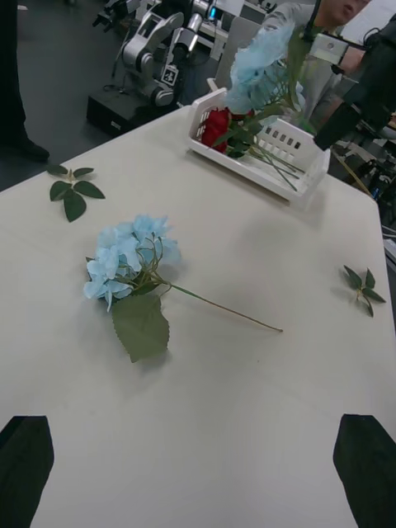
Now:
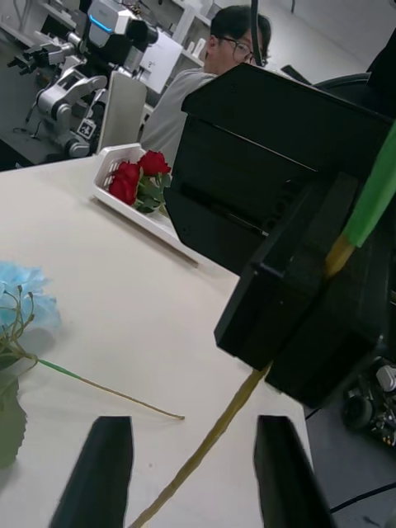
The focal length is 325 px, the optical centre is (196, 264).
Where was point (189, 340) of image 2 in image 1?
[284, 270]
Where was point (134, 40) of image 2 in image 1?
out of view
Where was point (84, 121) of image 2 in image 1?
[167, 68]
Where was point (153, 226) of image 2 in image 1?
[244, 170]
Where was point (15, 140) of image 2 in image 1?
[107, 99]
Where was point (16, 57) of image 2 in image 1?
[99, 14]
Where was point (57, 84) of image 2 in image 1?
[137, 33]
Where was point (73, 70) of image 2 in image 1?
[151, 14]
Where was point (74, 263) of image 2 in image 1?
[182, 211]
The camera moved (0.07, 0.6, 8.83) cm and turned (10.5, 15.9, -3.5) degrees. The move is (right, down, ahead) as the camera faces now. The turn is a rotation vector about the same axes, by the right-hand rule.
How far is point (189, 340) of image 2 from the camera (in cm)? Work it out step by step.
In image 1: (284, 270)
Lens distortion: small
With the camera's turn undone = (284, 270) rotated by (-10.5, -15.9, 3.5) degrees = (190, 332)
Parallax in y = 332 − 340 = -8 px, too small to triangulate
Depth ≈ 55.0 cm
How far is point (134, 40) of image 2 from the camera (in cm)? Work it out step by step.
In image 1: out of view, so can't triangulate
Depth ≈ 197.1 cm
